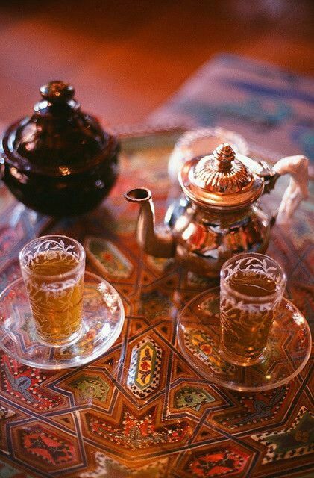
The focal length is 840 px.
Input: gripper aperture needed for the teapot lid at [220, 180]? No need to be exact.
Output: around 0.07 meters
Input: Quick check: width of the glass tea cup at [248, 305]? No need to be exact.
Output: around 0.05 meters
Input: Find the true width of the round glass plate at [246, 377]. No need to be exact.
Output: around 0.12 meters
